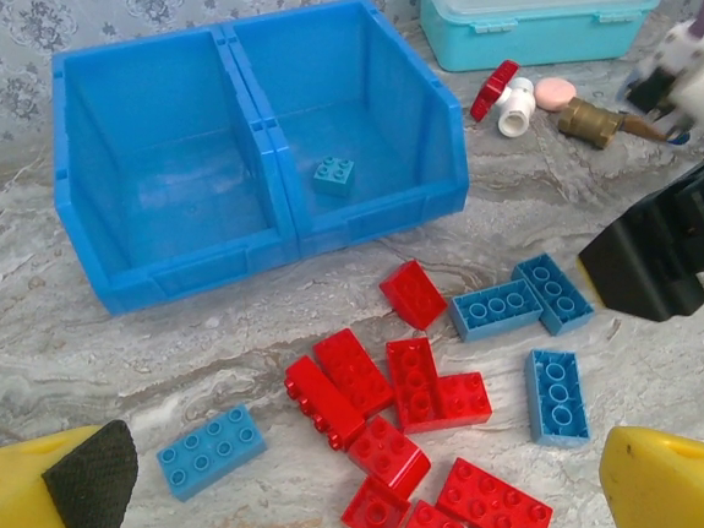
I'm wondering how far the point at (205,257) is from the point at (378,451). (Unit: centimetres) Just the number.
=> 18.7
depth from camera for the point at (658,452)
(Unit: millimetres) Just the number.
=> 75
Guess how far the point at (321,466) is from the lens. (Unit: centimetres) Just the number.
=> 32.3
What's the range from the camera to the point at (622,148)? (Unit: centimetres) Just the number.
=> 51.7
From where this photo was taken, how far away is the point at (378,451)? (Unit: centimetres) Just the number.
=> 31.0
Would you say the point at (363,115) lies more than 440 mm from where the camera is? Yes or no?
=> Yes
